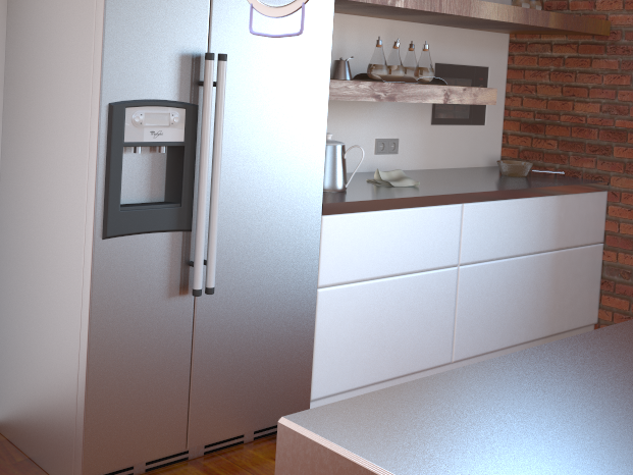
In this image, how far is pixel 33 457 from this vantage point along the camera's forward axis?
125 inches

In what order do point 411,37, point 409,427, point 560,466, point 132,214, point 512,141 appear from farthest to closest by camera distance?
point 512,141 → point 411,37 → point 132,214 → point 409,427 → point 560,466

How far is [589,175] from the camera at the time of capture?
473 cm

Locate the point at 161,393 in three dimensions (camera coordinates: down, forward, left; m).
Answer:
(0.50, 3.04, 0.50)

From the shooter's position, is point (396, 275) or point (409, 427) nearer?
point (409, 427)

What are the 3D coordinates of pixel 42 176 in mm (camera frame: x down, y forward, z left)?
(-204, 3021, 904)

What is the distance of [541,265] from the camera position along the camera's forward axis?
4355mm

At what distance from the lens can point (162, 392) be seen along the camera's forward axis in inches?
120

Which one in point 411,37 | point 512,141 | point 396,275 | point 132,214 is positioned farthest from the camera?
point 512,141

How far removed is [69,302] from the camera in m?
2.91

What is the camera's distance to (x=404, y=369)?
12.5 feet

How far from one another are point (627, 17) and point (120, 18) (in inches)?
112

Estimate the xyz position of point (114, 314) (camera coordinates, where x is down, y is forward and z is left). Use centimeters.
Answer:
(23, 287, 62)

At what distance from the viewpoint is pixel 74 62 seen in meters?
2.80

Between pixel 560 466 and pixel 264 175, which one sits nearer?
pixel 560 466

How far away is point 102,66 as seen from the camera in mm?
2679

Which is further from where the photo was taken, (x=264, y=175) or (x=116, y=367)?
(x=264, y=175)

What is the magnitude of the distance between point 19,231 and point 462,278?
1.85 meters

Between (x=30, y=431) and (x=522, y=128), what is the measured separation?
121 inches

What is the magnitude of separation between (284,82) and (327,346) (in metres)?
1.04

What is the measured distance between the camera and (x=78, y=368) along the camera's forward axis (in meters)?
2.89

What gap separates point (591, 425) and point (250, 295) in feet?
6.70

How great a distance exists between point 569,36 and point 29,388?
3.22m
